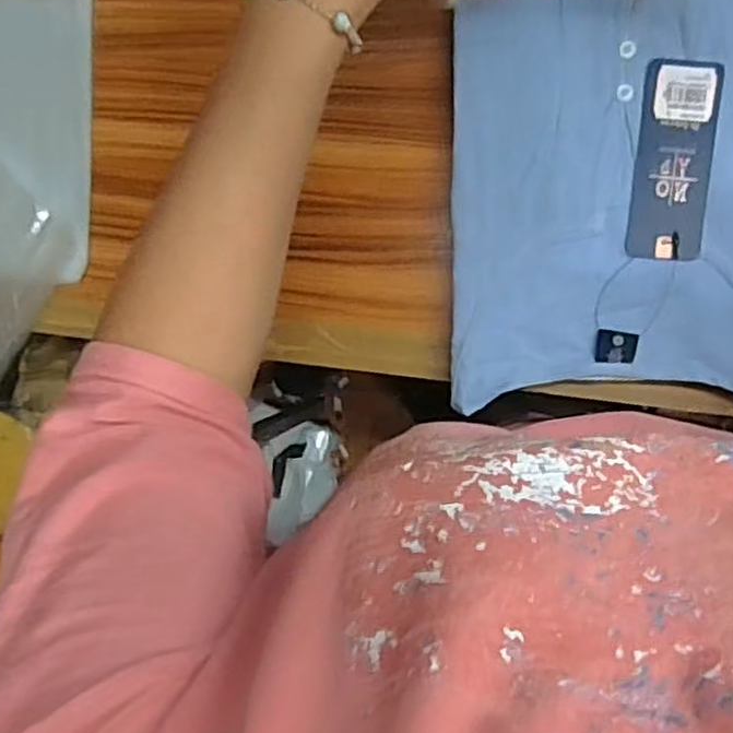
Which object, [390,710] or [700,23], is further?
[700,23]

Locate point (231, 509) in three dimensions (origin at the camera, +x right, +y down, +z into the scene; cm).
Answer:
(-5.2, 5.7, 29.9)

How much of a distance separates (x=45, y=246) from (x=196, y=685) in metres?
0.437

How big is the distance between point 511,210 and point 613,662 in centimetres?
33.6

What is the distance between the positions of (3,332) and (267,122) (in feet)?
1.192

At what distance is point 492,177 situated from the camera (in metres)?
0.488

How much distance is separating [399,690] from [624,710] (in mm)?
61

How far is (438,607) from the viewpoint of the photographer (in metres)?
0.210

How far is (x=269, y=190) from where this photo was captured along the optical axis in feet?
1.058

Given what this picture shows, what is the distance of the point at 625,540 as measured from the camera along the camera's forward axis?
0.247m

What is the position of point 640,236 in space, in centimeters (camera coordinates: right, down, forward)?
(17.7, -8.3, 47.7)

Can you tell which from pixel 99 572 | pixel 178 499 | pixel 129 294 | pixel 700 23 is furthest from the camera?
pixel 700 23

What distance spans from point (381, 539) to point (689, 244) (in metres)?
0.329

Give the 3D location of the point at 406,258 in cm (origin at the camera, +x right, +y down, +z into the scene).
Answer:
(3.0, -7.6, 53.3)

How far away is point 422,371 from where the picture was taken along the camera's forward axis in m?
0.541

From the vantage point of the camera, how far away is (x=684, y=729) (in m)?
0.193

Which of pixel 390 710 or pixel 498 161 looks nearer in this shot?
pixel 390 710

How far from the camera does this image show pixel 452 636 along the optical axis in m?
0.201

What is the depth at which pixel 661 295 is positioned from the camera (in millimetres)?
479

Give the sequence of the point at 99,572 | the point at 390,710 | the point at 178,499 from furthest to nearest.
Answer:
the point at 178,499 > the point at 99,572 > the point at 390,710

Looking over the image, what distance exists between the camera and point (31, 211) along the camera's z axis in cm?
57.5

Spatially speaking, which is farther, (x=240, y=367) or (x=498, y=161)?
(x=498, y=161)

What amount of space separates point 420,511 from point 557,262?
0.285 metres
